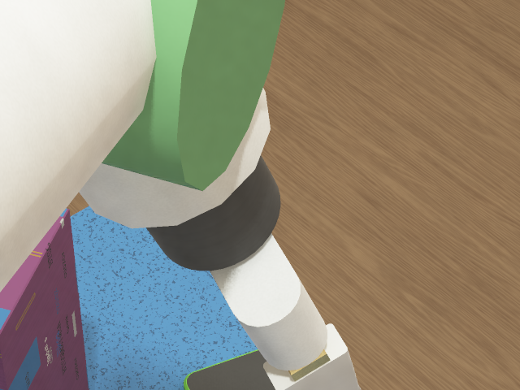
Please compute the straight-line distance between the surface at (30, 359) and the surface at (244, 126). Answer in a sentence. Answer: The vector from the surface at (30, 359) to the surface at (244, 126) has a length of 35.3 cm.
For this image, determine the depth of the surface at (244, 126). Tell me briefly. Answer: The surface at (244, 126) is at a depth of 39.1 cm.
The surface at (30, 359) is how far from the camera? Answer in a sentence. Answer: The image puts the surface at (30, 359) at a depth of 70.7 cm.
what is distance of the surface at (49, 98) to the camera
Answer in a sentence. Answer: Along the camera's viewing axis, the surface at (49, 98) is 24.9 cm out.
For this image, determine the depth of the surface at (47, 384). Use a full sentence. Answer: The distance between the camera and the surface at (47, 384) comes out to 74.5 cm.
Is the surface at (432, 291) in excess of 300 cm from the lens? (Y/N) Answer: N
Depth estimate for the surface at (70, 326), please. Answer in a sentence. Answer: Measured from the camera, the surface at (70, 326) is 76.2 cm away.
